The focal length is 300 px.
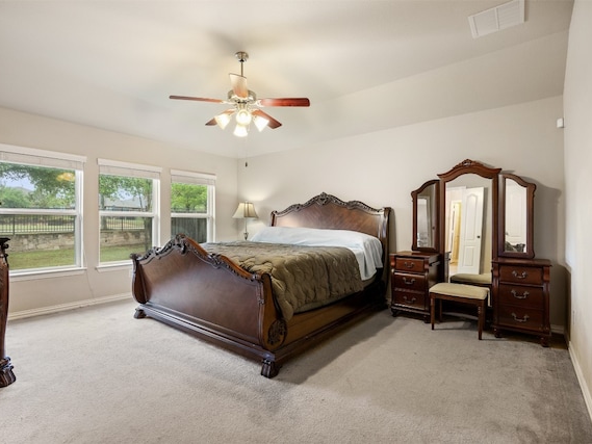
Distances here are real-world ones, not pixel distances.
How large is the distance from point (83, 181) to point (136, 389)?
3.17 meters

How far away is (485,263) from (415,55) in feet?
7.76

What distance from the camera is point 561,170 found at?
3251mm

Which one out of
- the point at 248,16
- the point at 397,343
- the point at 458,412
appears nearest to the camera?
the point at 458,412

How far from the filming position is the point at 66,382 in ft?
7.17

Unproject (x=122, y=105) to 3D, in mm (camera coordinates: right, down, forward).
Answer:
(-2289, -1534, 3944)

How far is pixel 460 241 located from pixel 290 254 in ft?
7.05

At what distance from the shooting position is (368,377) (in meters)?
2.31

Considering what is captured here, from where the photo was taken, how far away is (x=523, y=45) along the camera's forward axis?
112 inches

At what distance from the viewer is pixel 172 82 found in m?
3.49

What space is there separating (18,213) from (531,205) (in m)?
5.87

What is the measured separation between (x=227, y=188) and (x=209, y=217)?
0.69 m

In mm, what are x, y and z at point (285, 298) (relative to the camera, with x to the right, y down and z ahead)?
(-85, 611, 2417)

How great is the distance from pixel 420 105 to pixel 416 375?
121 inches

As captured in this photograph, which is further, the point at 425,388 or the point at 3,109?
the point at 3,109

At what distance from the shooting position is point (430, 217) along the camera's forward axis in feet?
13.0

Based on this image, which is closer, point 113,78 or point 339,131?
point 113,78

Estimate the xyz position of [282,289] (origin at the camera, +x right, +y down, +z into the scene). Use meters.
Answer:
(-0.11, 0.53, 2.40)

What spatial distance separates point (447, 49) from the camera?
9.57 feet

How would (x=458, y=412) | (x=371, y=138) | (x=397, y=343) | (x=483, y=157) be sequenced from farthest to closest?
(x=371, y=138) → (x=483, y=157) → (x=397, y=343) → (x=458, y=412)

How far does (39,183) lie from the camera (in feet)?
12.5

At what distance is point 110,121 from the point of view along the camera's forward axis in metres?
4.13

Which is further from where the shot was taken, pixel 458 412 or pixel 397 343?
pixel 397 343
